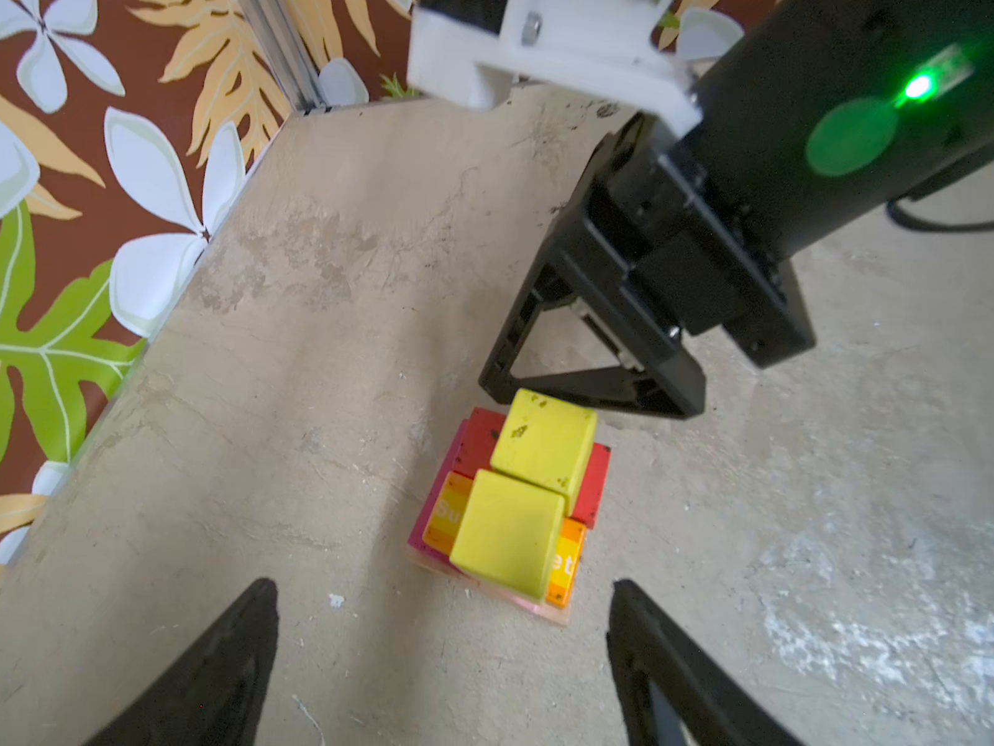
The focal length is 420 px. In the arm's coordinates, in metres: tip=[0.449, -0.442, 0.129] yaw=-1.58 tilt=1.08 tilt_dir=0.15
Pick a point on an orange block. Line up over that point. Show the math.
Orange block: pixel (575, 537)
Spot straight below the gripper: (509, 638)
Offset right in the image ≈ 0.034 m
Offset up in the image ≈ 0.026 m
Image right, in the arm's axes = (cos(yaw), sin(yaw)) = (cos(-1.58), sin(-1.58)) = (-0.009, -1.000)
Image up, in the arm's axes = (-sin(yaw), cos(yaw)) = (1.000, -0.009)
Move = offset right × image right + offset up × image up = 0.034 × (-0.009, -1.000) + 0.026 × (1.000, -0.009) = (0.026, -0.034) m
New position = tip + move = (0.449, -0.442) + (0.026, -0.034) = (0.475, -0.476) m
Length of the move = √(0.026² + (-0.034)²) = 0.043 m
Lined up to begin with (within 0.02 m)? 0.043 ≥ 0.02, so no
